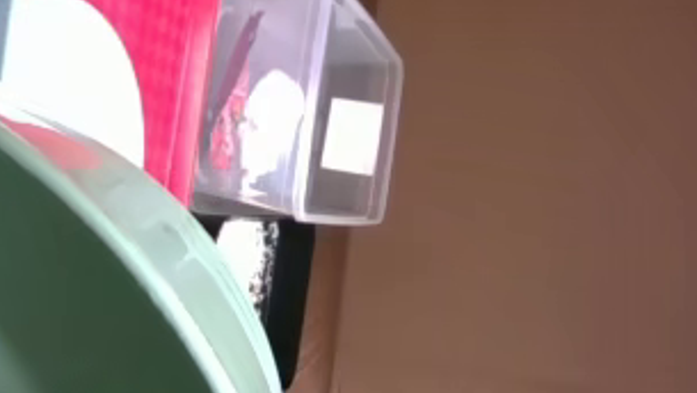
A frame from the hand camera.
Prompt: camera to the point at <602, 295> distance pls
Answer in millimeters. A rough figure will do. Number only.
Response: 1042

Prompt: Need the farther of the point at <161, 19> and the point at <87, 115> from the camera.
Response: point at <161, 19>

Prompt: Out of the point at <273, 30> and the point at <567, 291>, which is closer in?
Response: point at <273, 30>

Prompt: distance between the point at <567, 291> and the point at <161, 19>, in millimeters? A rough figure will do. Number only.
Response: 745

Prompt: Work out how far the point at <615, 53> is from the camera's viewpoint. Answer in millimeters. A rough figure will do. Number only.
Response: 1022

Prompt: how far away is the point at <517, 35> from the camera in this shot
Answer in millimeters. A rough figure will do. Number only.
Response: 1053

